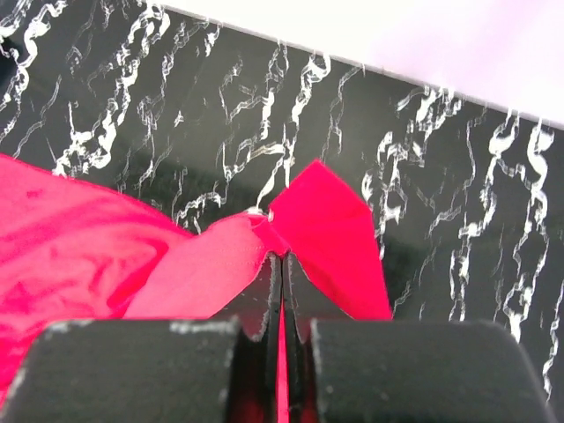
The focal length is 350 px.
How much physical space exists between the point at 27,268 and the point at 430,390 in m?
0.423

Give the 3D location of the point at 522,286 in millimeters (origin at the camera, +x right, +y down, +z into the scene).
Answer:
(237, 72, 342)

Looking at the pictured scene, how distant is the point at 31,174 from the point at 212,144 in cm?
20.7

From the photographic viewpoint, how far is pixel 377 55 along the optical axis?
1.257 feet

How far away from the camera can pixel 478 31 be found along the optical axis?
338 millimetres

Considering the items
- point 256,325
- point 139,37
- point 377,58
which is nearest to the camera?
point 256,325

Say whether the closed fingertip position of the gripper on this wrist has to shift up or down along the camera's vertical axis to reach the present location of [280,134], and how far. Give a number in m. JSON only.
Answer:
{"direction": "up", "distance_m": 0.109}

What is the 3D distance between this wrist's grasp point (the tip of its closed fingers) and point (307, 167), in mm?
231

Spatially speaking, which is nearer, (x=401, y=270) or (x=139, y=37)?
(x=401, y=270)

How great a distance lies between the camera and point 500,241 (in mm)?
351

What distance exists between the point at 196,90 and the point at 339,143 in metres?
0.177

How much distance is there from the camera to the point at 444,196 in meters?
0.362

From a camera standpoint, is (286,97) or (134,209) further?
(286,97)

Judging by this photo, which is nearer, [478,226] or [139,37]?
[478,226]

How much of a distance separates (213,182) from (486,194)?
0.291 meters

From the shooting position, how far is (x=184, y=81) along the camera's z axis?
0.402 meters

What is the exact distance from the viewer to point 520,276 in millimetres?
344

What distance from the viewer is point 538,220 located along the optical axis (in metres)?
0.353

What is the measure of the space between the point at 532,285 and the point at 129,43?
1.717 feet

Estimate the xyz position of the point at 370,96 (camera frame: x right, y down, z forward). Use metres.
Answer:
(0.096, -0.134, 0.387)

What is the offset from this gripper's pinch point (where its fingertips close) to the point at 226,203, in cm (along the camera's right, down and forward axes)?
(-6.1, -3.2, 22.3)

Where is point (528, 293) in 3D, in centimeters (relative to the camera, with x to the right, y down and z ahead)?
(24.2, 7.8, 34.1)

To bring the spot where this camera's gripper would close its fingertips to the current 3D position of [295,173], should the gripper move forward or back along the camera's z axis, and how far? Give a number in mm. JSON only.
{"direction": "forward", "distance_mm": 225}

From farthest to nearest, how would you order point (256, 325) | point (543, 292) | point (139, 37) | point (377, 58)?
point (139, 37) > point (377, 58) > point (543, 292) > point (256, 325)

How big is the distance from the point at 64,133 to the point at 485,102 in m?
0.479

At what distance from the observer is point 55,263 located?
34.8 centimetres

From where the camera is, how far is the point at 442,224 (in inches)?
14.07
